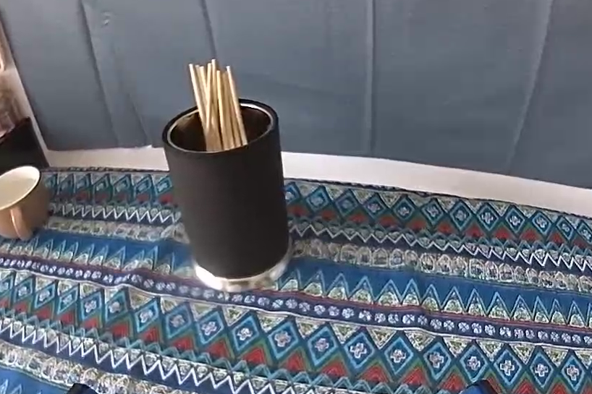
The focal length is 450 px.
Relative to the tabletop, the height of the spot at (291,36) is 7.1 inches.
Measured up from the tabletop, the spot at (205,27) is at 7.7 inches.
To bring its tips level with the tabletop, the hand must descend 9.0 inches.
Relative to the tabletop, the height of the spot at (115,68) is 5.7 inches.
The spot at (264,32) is 7.4 inches above the tabletop.
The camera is 13.6 inches above the tabletop.
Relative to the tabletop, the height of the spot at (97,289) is 0.0 inches.
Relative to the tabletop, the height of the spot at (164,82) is 4.6 inches.
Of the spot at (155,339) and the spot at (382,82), the spot at (382,82) is higher.
